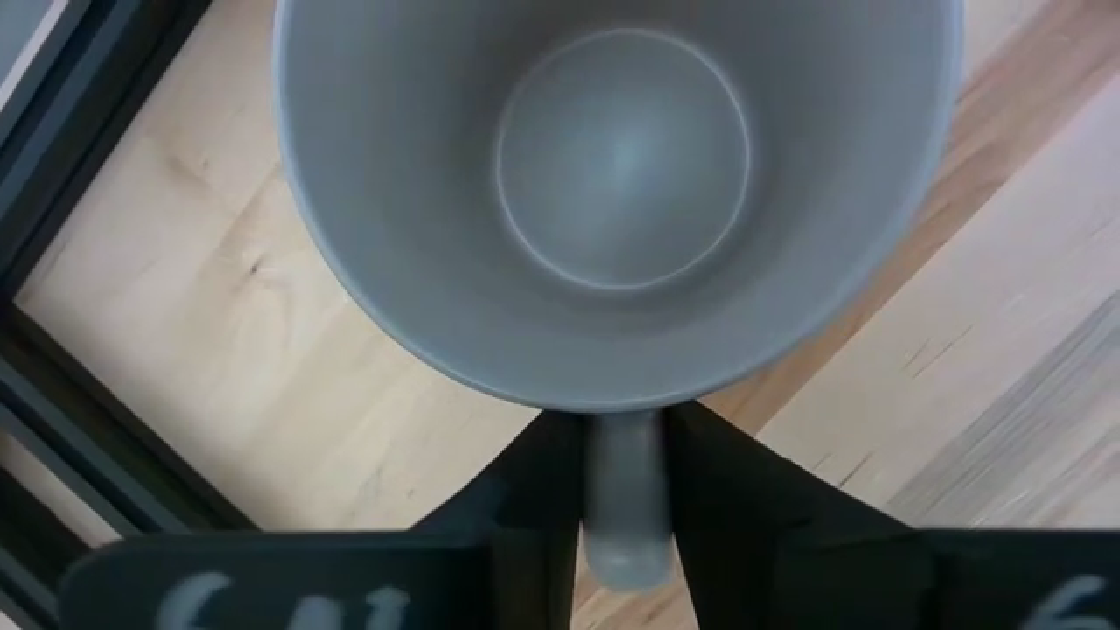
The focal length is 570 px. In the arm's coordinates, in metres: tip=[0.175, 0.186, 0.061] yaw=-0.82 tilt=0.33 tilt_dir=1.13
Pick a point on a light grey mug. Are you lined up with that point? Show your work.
Light grey mug: pixel (608, 181)
Going straight down, the gripper lands at: (618, 419)
Gap right in the image ≈ -0.003 m
Gap up in the image ≈ 0.049 m
Image right, in the arm's axes = (cos(yaw), sin(yaw)) = (cos(-0.82), sin(-0.82)) = (0.682, -0.731)
Image up, in the arm's axes = (-sin(yaw), cos(yaw)) = (0.731, 0.682)
Move = gap right × image right + gap up × image up = -0.003 × (0.682, -0.731) + 0.049 × (0.731, 0.682) = (0.034, 0.036) m
New position = tip + move = (0.175, 0.186) + (0.034, 0.036) = (0.209, 0.222) m
Distance to move = √(0.034² + 0.036²) = 0.050 m
Lined up (within 0.02 m)? 0.050 ≥ 0.02, so no
